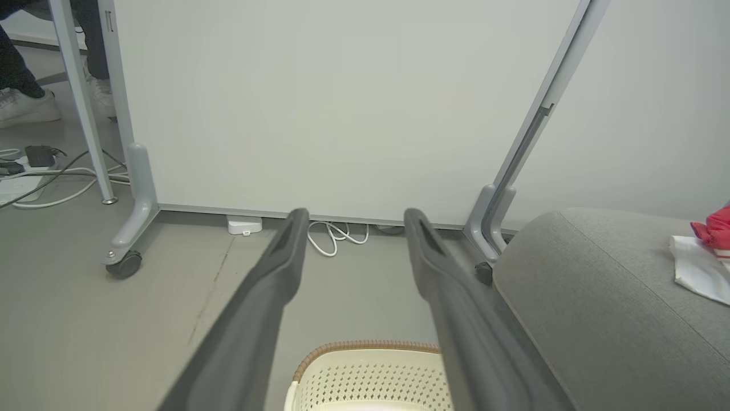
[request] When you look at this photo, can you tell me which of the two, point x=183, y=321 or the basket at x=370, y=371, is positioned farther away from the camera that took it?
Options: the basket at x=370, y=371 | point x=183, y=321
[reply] point x=183, y=321
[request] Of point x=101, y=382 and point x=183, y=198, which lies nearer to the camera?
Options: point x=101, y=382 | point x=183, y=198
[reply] point x=101, y=382
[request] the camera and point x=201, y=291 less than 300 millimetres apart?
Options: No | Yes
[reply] No
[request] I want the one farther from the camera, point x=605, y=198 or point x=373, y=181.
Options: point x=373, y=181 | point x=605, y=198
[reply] point x=605, y=198
